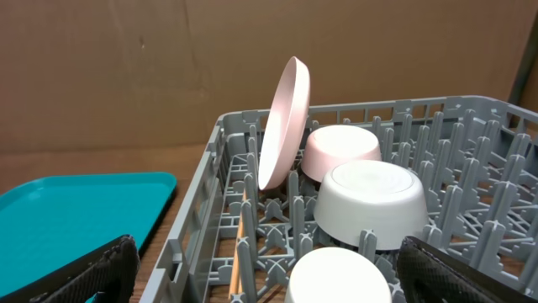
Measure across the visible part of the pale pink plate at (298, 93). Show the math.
Actual span: about 15.2 cm
Opposite edges: (270, 188), (301, 62)
Apparent span = sqrt((301 - 270)^2 + (188 - 62)^2) = 130 px
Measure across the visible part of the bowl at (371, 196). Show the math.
Actual span: about 10.4 cm
Opposite edges: (318, 196), (426, 212)
Apparent span = sqrt((426 - 318)^2 + (212 - 196)^2) = 109 px
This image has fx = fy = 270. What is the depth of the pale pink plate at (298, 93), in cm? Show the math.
Distance = focal length * actual span / apparent span = 270 * 15.2 / 130 = 31.6 cm
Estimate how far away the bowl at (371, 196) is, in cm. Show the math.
Distance = focal length * actual span / apparent span = 270 * 10.4 / 109 = 25.8 cm
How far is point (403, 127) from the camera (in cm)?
48.9
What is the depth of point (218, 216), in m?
0.357
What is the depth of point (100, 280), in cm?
7.5
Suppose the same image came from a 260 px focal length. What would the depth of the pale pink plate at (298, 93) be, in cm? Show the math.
Distance = focal length * actual span / apparent span = 260 * 15.2 / 130 = 30.4 cm
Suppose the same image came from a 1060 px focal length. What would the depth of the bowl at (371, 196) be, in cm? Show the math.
Distance = focal length * actual span / apparent span = 1060 * 10.4 / 109 = 101.1 cm
